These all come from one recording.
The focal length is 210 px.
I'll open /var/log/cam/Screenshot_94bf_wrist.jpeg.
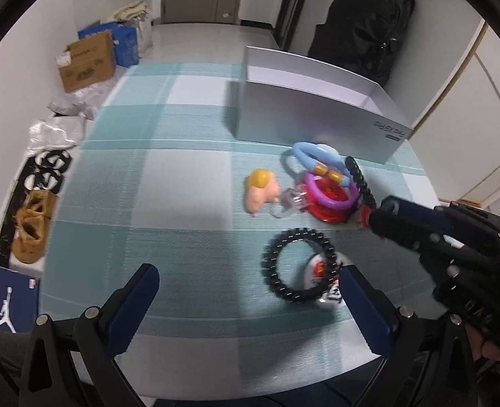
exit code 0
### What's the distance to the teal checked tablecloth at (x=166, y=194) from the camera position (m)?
0.151 meters

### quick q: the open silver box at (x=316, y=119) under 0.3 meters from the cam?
yes

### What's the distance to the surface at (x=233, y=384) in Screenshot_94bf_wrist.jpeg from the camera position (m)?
0.093 meters

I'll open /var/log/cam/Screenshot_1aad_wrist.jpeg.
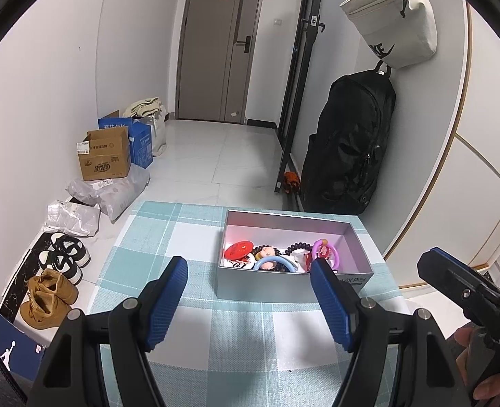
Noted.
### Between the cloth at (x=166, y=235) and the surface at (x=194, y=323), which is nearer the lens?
the surface at (x=194, y=323)

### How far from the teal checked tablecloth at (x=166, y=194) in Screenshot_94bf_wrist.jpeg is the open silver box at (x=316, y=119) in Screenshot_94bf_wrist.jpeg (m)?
0.141 meters

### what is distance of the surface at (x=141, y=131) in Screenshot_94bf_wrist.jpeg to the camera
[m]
0.178 meters

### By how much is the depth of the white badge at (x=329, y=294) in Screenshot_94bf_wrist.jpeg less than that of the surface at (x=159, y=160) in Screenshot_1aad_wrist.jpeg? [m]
1.301 meters

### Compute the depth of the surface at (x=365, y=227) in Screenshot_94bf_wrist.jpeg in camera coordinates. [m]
0.166 meters

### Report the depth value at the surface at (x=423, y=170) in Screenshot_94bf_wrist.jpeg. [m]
0.237 meters

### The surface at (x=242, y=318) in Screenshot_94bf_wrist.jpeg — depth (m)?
0.117 meters

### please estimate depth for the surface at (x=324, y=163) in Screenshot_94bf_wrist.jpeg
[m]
0.194 meters

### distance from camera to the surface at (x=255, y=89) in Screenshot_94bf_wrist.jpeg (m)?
0.146 meters

